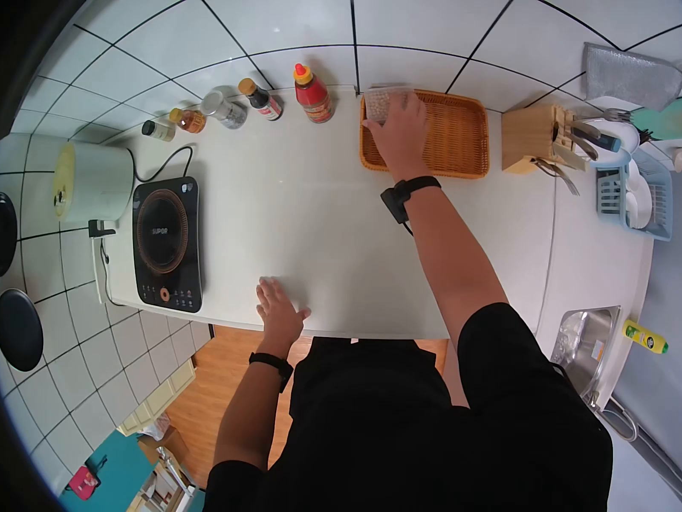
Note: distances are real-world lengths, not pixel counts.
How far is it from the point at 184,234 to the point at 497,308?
0.694m

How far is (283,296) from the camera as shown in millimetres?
612

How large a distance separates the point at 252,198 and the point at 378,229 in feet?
1.053

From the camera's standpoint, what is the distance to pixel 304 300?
64.6cm

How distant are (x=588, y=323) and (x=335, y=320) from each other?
45.56 inches

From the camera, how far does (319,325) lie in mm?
647

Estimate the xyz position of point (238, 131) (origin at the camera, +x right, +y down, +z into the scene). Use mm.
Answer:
(-277, -320, 595)

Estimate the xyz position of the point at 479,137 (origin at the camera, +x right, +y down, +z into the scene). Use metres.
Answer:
(0.329, -0.297, 0.529)

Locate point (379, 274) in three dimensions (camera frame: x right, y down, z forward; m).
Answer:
(0.085, 0.041, 0.583)

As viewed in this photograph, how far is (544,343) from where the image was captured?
1.977 feet

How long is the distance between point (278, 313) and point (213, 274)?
24.5 cm

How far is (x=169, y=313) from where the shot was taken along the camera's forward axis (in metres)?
0.670

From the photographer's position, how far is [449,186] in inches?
21.89

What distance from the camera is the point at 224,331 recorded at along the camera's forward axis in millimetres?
1743

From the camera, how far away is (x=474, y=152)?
53.4cm

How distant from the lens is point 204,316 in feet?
2.157

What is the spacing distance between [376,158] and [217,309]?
56.5 centimetres

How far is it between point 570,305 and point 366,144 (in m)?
0.772
